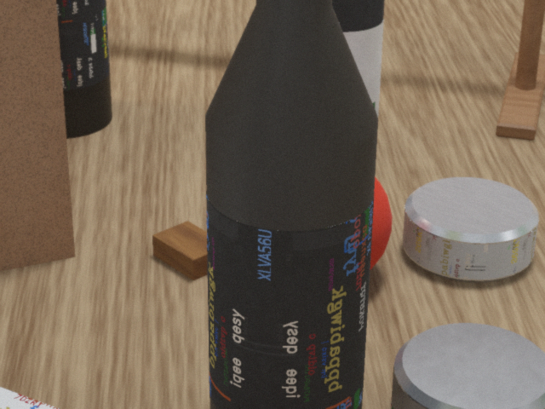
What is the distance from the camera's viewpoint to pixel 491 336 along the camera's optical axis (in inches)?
26.05

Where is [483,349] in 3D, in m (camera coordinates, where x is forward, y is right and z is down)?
(0.651, 0.111, 0.076)

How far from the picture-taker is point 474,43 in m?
1.142

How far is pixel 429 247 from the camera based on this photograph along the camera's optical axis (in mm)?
773

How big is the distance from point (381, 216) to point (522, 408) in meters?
0.171

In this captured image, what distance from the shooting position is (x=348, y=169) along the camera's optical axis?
523mm

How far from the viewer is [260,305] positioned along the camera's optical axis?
0.548 metres

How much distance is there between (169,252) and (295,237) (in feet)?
0.877

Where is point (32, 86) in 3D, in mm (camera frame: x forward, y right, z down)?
(734, -142, -70)

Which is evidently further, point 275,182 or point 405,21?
point 405,21

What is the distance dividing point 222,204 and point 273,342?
0.068m

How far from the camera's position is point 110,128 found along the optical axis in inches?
38.25

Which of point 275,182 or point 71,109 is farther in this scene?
point 71,109

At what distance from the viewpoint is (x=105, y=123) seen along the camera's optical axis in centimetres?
97.1

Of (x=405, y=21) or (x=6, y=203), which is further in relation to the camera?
(x=405, y=21)

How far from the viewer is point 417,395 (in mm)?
619

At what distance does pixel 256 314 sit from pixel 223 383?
51 millimetres
